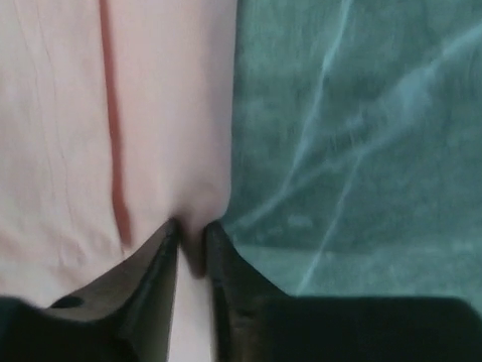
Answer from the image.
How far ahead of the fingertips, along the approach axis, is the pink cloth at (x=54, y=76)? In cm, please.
Roughly 2.9 cm.

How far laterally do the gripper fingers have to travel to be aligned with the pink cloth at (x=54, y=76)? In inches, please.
Close to 1.8 in to the left.

